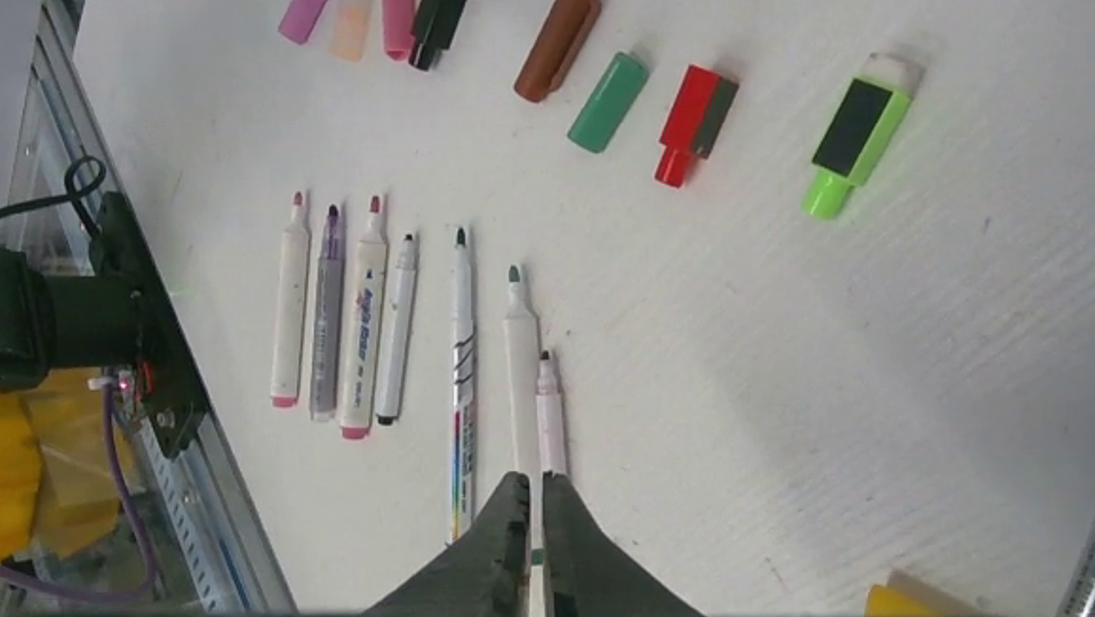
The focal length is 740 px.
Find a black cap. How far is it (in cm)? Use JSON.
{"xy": [441, 2], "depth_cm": 27.9}
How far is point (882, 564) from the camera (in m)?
0.200
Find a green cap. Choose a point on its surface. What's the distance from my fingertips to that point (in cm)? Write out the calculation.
Where the fingertips would meet: pixel (536, 488), depth ≈ 14.9 cm
Green cap: pixel (623, 82), depth ≈ 23.2 cm
Ahead = object depth - fingertip depth = 23.2 - 14.9 = 8.3 cm
Right of the fingertips ≈ 2.7 cm
Down from the fingertips ≈ -11.8 cm
Straight-line distance = √(ahead² + right² + down²) = √(8.3² + 2.7² + (-11.8)²) = 14.7 cm
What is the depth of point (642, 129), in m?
0.237
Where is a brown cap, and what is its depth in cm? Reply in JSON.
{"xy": [575, 8], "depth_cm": 23.8}
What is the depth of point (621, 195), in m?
0.244
